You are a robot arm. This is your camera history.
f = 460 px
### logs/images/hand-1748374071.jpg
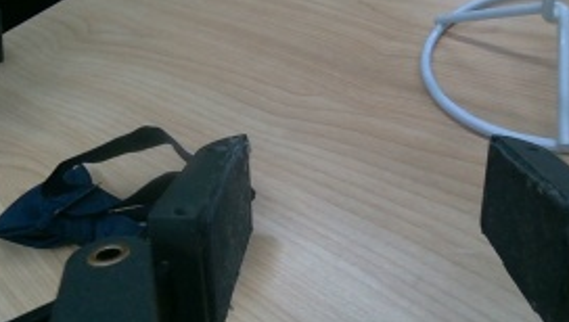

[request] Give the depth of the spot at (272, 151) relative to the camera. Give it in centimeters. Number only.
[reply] 22.7
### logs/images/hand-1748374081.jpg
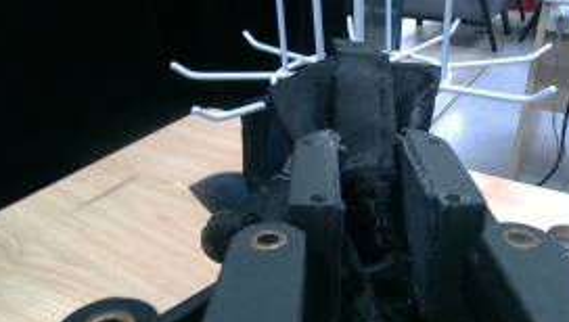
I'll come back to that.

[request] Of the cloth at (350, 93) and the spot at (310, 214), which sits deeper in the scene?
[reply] cloth at (350, 93)
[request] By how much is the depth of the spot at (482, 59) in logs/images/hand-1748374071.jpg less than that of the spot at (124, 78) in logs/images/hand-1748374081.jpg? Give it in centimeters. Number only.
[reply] 114.1
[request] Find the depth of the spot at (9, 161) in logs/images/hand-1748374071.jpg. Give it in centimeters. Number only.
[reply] 27.8
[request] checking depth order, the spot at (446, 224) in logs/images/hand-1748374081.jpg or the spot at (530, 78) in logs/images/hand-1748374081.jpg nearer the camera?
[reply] spot at (446, 224) in logs/images/hand-1748374081.jpg
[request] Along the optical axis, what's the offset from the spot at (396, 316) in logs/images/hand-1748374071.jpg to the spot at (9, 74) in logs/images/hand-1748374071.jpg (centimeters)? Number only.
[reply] 20.3
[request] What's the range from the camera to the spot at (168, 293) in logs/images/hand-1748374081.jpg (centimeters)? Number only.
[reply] 39.9
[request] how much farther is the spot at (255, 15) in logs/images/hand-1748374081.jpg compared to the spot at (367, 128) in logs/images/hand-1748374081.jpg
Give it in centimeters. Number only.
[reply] 137.1
